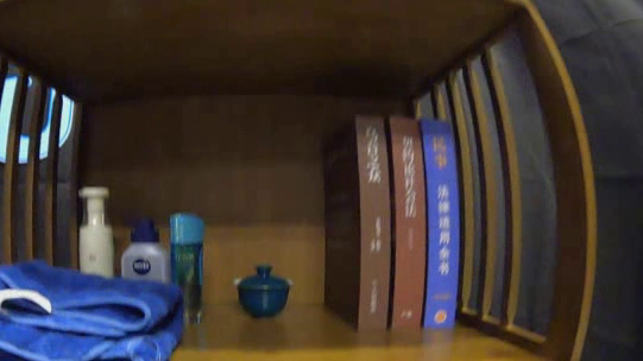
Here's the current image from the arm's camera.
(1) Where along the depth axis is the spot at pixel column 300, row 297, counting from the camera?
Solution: It's roughly 550 mm from the lens.
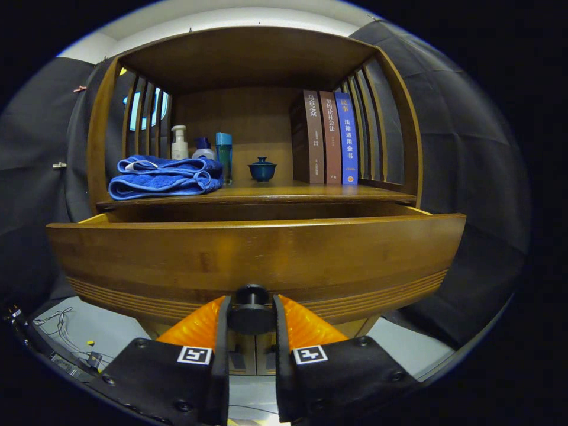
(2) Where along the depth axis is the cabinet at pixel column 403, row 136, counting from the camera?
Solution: It's roughly 267 mm from the lens.
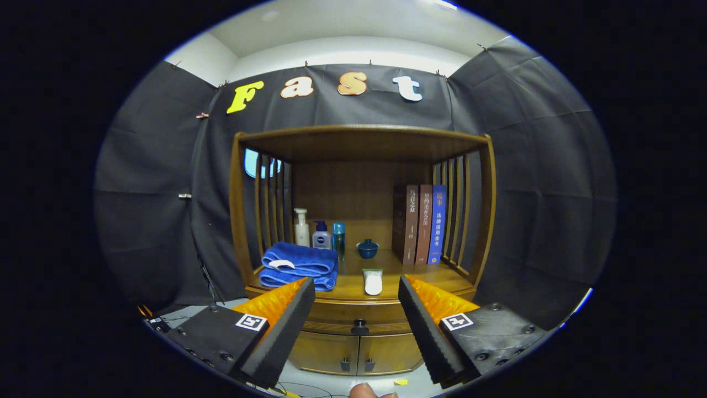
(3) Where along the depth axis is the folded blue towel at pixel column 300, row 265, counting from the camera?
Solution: It's roughly 380 mm from the lens.
